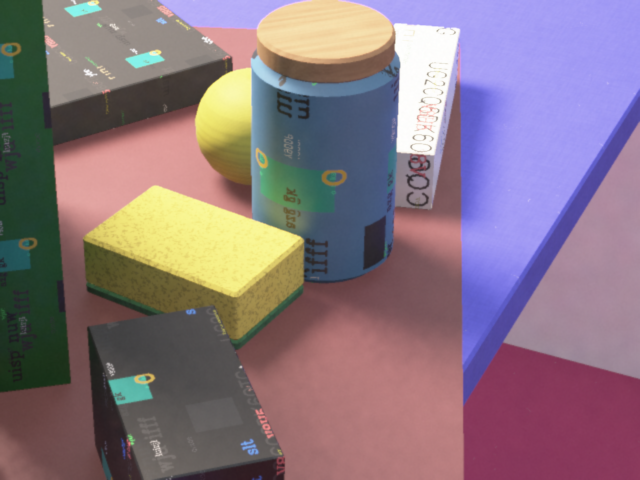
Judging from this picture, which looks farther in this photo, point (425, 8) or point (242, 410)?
point (425, 8)

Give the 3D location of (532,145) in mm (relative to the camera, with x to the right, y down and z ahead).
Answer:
(138, -61, 1183)

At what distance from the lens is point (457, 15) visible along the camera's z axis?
4.403 ft

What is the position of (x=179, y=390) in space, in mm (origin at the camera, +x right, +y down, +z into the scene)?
(-65, 69, 838)

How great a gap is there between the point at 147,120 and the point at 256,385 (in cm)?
29.5

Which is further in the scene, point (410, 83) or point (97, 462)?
point (410, 83)

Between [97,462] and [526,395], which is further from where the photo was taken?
[526,395]

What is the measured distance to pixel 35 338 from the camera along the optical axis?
942 mm

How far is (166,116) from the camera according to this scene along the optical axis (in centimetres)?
120.7

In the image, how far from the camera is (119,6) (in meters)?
1.28

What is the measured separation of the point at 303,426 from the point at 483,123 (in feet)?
1.12

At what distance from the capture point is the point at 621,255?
197.4cm

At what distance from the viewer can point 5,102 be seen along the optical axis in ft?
2.84

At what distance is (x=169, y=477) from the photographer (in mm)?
788

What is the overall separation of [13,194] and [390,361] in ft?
0.74

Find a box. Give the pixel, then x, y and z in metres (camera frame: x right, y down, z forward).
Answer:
(423, 109), at (0.065, -0.081, 1.137)

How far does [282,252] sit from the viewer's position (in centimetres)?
100.3

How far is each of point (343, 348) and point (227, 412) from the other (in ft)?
0.58
